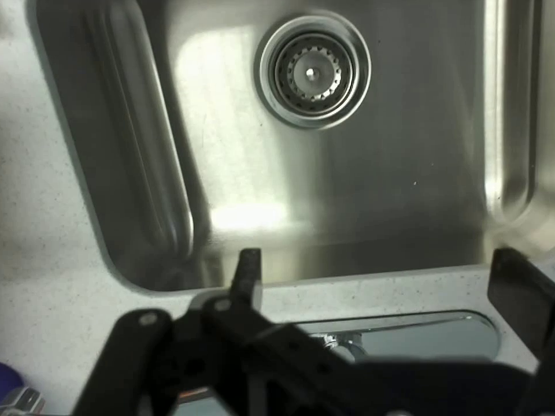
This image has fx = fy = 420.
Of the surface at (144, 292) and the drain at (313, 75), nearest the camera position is the surface at (144, 292).
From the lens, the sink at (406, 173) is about 46 centimeters away.
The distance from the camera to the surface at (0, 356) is 41 centimeters.
